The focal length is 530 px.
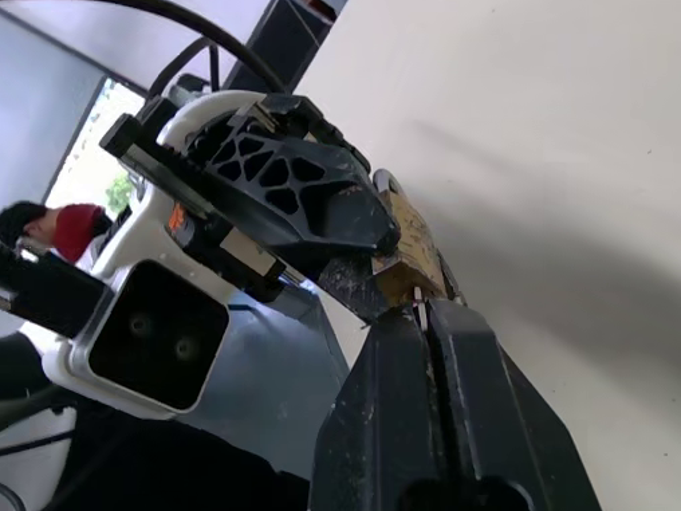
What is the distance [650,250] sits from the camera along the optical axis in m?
0.167

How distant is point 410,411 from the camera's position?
63 millimetres

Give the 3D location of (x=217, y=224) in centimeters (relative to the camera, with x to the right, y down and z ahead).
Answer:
(-3.5, -0.9, 15.4)

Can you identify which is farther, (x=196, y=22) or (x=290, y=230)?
(x=196, y=22)

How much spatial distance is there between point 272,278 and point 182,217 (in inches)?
1.30

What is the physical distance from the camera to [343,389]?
69 mm

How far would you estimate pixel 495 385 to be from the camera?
2.59 inches

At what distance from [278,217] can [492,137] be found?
0.186 metres

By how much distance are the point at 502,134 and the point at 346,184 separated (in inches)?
7.06

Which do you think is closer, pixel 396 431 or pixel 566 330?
pixel 396 431

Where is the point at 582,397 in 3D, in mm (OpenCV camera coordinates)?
(78, 46, 164)

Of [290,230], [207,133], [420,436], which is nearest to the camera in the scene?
[420,436]

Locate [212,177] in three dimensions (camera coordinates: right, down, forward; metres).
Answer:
(-0.032, -0.020, 0.136)

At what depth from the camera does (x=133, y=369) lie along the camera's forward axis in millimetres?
157

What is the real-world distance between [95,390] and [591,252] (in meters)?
0.170

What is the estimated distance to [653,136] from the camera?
185 mm

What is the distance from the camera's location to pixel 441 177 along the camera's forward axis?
29.0cm

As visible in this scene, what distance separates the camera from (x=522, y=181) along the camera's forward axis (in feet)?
0.769

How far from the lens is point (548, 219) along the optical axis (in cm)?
21.1

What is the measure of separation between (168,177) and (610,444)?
0.481ft

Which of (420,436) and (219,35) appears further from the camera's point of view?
(219,35)

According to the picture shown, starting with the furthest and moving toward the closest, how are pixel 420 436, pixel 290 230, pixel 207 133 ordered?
pixel 207 133
pixel 290 230
pixel 420 436

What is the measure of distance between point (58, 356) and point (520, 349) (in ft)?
0.508
